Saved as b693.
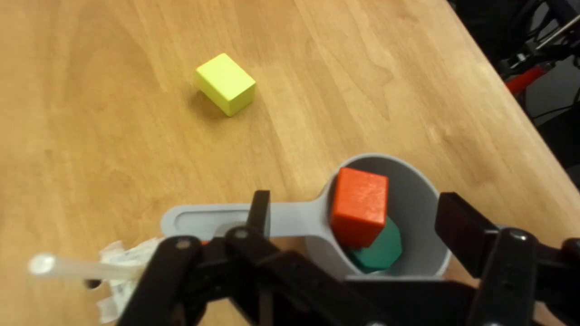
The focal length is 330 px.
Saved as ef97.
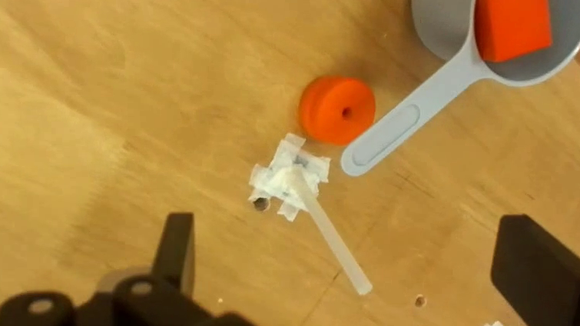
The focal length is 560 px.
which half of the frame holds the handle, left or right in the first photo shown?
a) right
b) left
b
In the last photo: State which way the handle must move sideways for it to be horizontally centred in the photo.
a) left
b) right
a
